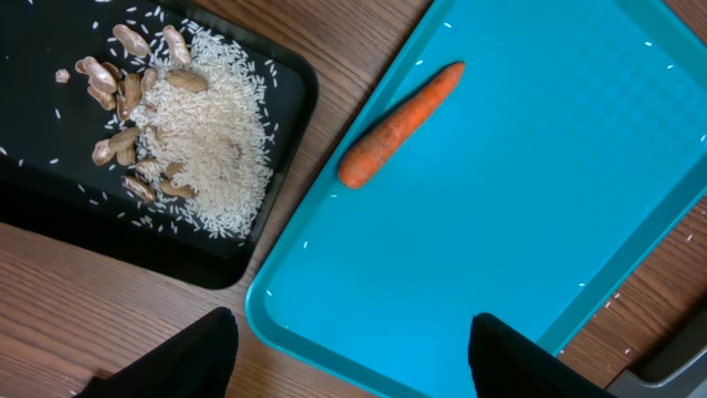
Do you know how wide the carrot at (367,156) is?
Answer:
Maybe 2.1 centimetres.
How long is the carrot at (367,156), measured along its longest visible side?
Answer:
I make the carrot at (367,156) about 13.0 centimetres.
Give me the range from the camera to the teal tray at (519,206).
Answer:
It's 32.4 centimetres away.
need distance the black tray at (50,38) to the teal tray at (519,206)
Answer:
It's about 38.9 centimetres.
